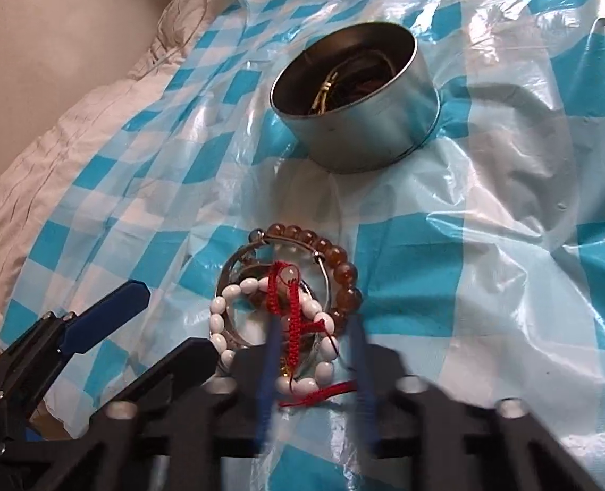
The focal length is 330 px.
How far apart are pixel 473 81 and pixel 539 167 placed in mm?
78

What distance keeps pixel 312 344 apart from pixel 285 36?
0.406 metres

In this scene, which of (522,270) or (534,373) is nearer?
(534,373)

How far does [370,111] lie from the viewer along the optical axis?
0.152 m

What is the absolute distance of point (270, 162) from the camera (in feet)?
0.774

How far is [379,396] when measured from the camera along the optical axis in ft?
0.254

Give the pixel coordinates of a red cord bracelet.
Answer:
(291, 314)

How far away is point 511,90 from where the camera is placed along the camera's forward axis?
138 millimetres

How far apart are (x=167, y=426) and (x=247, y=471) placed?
66mm

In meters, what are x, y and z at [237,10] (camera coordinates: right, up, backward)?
(-0.135, 0.466, -0.520)

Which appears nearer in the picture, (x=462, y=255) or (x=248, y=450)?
(x=248, y=450)

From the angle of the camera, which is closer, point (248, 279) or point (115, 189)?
point (248, 279)

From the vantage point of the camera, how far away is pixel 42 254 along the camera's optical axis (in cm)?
30.9

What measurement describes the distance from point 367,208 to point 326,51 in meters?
0.129

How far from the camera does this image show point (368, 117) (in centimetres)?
15.5

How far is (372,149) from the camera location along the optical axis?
17.4cm

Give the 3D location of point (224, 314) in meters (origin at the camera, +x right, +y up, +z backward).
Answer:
(-0.040, -0.035, -0.162)

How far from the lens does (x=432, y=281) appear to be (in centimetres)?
12.1
